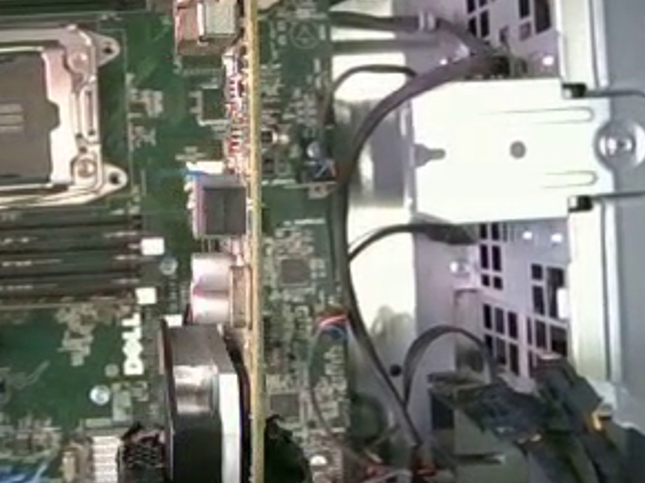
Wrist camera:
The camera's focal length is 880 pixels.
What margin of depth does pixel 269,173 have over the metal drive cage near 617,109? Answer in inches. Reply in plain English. Along the depth axis, pixel 269,173 lies beyond the metal drive cage near 617,109 by 2 inches.
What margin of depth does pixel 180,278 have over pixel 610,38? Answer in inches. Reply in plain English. Along the depth axis, pixel 180,278 lies beyond pixel 610,38 by 2 inches.
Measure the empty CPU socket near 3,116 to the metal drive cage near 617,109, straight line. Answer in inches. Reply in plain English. The real-world distance between the empty CPU socket near 3,116 and the metal drive cage near 617,109 is approximately 9 inches.
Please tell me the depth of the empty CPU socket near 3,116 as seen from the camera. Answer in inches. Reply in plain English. Along the camera's viewing axis, the empty CPU socket near 3,116 is 14 inches out.
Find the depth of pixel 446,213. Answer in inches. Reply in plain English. Pixel 446,213 appears at a camera distance of 12 inches.
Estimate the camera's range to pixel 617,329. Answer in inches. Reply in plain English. The distance from the camera to pixel 617,329 is 13 inches.
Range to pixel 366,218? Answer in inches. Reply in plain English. Seen from the camera, pixel 366,218 lies at a depth of 16 inches.
